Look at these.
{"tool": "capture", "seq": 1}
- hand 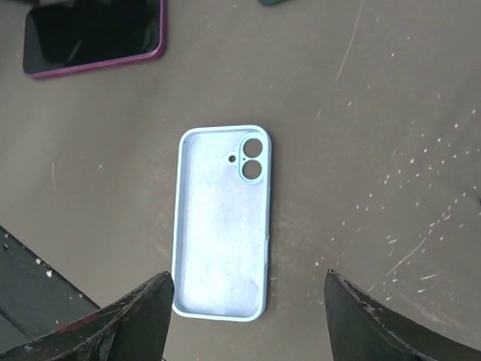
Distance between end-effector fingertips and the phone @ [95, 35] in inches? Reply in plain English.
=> Looks like 12.1 in.
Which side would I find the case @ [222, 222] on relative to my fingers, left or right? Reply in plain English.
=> Left for the case @ [222, 222].
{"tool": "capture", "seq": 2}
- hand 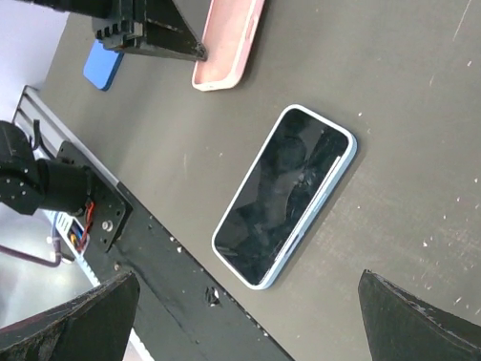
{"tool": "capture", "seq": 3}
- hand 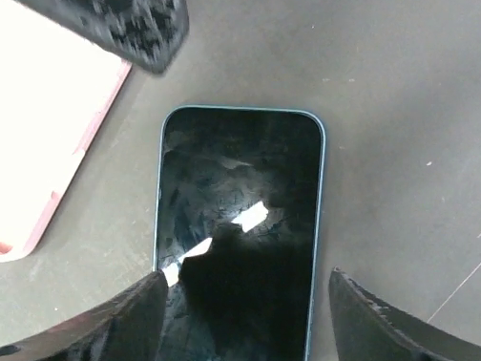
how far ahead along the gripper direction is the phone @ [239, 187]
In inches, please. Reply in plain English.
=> Roughly 1.5 in ahead of the tips.
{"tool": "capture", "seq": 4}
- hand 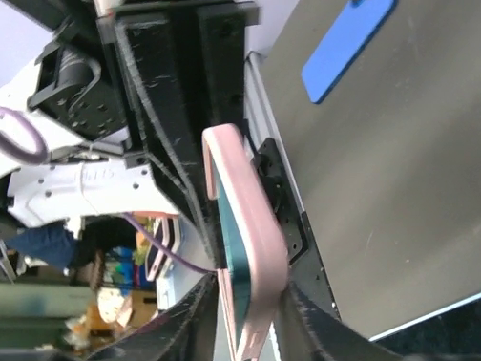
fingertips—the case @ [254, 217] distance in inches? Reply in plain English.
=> 1.6 in away.
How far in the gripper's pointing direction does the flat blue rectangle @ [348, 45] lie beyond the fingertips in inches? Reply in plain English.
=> Around 14.2 in forward.
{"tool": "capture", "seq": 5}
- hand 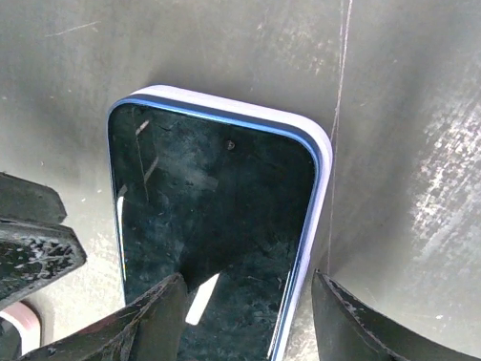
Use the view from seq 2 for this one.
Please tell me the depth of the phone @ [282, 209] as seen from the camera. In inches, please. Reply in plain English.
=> It's about 12.2 in away.
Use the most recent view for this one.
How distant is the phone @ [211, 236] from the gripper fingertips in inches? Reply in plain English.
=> I estimate 1.0 in.
